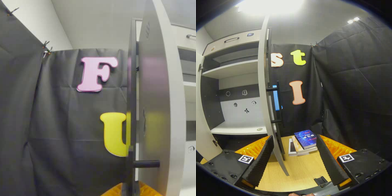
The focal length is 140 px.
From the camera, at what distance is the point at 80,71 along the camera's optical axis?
0.973 meters

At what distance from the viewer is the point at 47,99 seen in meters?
0.884

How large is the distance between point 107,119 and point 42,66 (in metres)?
0.723

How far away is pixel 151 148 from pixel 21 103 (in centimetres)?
96.1

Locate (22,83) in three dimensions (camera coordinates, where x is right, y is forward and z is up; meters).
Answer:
(-0.609, 0.945, 0.153)

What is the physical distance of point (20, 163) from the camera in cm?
69.2

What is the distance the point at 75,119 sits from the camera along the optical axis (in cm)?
81.9

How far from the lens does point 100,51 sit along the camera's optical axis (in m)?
1.075

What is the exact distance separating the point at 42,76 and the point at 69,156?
0.681 m

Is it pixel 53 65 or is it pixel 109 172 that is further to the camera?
pixel 53 65

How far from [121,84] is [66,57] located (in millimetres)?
513

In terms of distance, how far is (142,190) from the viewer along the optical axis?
0.104 m

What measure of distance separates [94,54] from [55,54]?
0.337 meters

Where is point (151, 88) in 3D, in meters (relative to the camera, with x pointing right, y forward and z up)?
(0.072, 0.173, 0.017)

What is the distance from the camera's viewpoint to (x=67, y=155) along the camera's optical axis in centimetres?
72.6

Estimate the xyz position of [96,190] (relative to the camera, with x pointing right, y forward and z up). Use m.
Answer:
(-0.049, 0.640, -0.629)

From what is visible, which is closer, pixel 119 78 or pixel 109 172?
pixel 109 172

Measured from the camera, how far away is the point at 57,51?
43.15 inches

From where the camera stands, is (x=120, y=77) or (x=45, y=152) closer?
(x=45, y=152)

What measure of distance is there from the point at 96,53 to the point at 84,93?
435 millimetres

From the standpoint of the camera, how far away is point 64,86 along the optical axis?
0.930m
